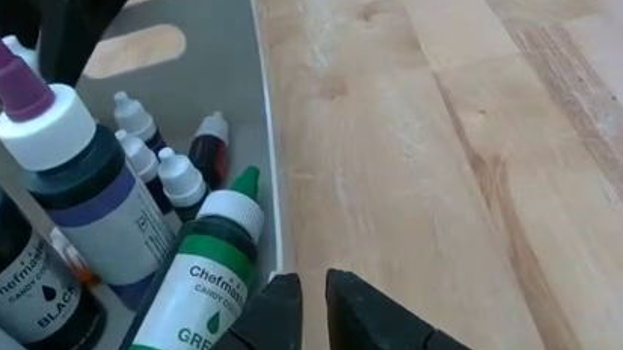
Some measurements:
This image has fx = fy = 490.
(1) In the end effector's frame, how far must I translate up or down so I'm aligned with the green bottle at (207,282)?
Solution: Down: 2.8 centimetres.
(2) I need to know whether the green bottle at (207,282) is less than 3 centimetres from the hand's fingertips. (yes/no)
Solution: No.
